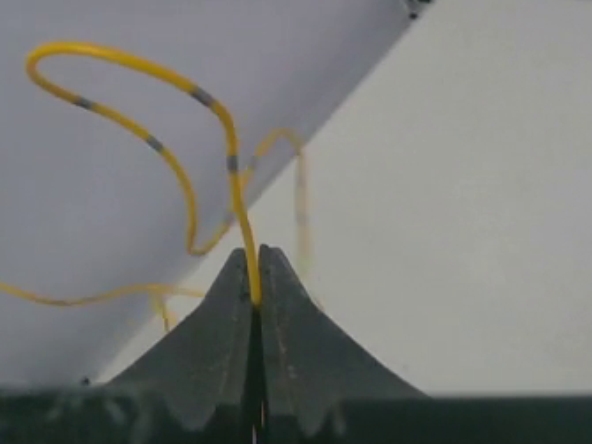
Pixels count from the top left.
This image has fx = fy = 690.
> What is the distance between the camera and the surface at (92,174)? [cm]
About 74.1 cm
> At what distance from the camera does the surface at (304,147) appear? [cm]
About 80.8 cm
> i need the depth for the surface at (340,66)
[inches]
About 35.0 in
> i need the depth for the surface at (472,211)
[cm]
About 64.3 cm
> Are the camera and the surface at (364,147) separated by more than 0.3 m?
Yep
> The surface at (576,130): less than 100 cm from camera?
Yep
